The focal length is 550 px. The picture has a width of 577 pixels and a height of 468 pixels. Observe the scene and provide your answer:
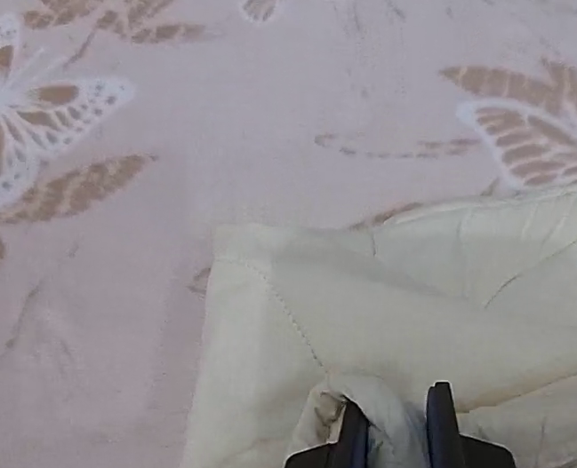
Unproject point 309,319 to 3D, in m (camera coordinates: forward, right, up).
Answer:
(0.157, 0.006, -0.025)

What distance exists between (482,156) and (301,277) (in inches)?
3.87

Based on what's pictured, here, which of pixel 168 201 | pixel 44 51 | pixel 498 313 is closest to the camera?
pixel 498 313

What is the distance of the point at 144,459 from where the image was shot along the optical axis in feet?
0.500

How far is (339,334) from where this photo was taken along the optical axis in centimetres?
15.5

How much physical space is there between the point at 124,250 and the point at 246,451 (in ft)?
0.268

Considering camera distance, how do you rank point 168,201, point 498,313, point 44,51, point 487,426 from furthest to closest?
1. point 44,51
2. point 168,201
3. point 498,313
4. point 487,426

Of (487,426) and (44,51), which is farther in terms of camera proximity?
(44,51)

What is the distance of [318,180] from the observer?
0.202m

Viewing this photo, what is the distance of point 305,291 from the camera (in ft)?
0.529

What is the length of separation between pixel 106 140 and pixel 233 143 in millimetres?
52

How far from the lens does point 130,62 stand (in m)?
0.229

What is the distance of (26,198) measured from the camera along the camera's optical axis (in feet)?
0.641

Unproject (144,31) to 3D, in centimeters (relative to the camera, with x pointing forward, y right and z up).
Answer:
(23.9, -7.0, 9.4)

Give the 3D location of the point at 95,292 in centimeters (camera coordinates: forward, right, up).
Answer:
(17.9, -6.6, -1.9)

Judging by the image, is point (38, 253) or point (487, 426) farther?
point (38, 253)

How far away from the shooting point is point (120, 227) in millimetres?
191

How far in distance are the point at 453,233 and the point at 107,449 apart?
5.49 inches

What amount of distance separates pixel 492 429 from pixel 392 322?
4.3 centimetres

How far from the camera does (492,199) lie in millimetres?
201

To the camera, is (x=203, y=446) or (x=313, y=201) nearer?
(x=203, y=446)

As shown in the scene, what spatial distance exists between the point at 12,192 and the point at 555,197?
215 millimetres

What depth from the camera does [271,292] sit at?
161 millimetres
